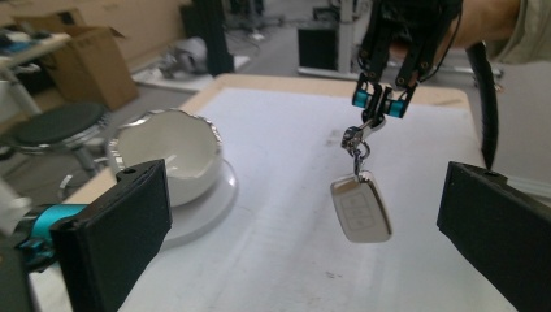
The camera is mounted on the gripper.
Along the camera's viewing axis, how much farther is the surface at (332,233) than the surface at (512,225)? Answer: Along the optical axis, the surface at (332,233) is offset behind the surface at (512,225) by 10.3 in.
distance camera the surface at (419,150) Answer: From the viewpoint of this photo, the surface at (419,150) is 17.0 in away.
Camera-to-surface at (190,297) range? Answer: Measured from the camera, the surface at (190,297) is 11.2 in away.
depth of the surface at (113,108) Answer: The estimated depth of the surface at (113,108) from the camera is 83.3 in.
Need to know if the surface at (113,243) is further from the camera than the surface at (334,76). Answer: no
